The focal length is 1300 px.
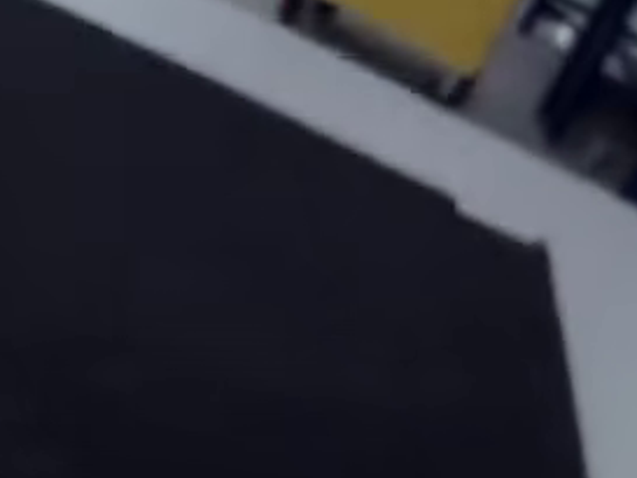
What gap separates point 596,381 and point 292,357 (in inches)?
10.45

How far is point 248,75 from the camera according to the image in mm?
1050

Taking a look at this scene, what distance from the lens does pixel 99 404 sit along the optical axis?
0.539 meters

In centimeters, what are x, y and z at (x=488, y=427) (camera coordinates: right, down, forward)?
(9.1, 10.2, 68.7)

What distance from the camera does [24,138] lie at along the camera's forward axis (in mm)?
732

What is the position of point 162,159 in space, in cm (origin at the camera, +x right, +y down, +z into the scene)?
(-9.8, -4.9, 80.1)

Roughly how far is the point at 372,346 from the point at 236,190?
0.533ft

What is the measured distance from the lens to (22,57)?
84.0 centimetres

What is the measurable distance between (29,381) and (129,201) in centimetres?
21.6

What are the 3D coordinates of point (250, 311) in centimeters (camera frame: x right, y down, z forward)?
(-3.6, 3.8, 68.2)

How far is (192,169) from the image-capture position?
812 millimetres

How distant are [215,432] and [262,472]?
0.029 meters

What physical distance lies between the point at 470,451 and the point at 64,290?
222 mm

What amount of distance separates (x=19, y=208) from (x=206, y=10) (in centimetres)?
55.2

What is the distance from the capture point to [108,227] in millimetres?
686

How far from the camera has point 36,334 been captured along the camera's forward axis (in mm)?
561

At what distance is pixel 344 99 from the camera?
111.2 centimetres

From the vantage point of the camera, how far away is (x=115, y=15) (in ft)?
3.381
